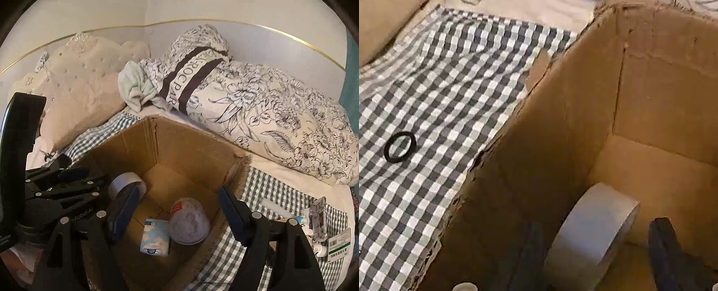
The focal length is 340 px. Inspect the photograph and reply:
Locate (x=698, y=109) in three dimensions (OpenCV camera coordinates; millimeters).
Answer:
(131, -30, 260)

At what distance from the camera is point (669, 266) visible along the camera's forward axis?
83 mm

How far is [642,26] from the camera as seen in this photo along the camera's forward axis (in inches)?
9.13

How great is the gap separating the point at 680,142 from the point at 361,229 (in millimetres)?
310

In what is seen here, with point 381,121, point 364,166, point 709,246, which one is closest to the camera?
point 709,246

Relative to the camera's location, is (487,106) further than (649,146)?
Yes

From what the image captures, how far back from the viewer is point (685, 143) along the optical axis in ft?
0.965

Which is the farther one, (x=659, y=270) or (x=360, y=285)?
(x=360, y=285)

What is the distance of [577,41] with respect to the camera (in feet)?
0.642

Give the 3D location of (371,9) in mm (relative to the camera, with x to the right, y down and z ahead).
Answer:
(-248, -190, 424)

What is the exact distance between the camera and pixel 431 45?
443mm

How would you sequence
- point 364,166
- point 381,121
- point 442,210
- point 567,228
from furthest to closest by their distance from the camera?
point 381,121
point 364,166
point 442,210
point 567,228

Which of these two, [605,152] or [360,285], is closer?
[360,285]

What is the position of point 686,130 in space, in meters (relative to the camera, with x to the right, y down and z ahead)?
(0.130, -0.013, 0.283)

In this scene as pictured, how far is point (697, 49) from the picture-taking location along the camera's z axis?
222mm

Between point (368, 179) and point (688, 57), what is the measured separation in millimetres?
314

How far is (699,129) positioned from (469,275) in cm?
22.7

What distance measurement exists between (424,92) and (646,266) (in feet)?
0.993

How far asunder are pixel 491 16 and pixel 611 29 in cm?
30.0

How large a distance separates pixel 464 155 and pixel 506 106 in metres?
0.074

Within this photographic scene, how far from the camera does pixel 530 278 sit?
0.282 ft

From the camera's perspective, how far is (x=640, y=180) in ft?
0.979

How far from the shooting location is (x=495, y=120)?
0.359 m
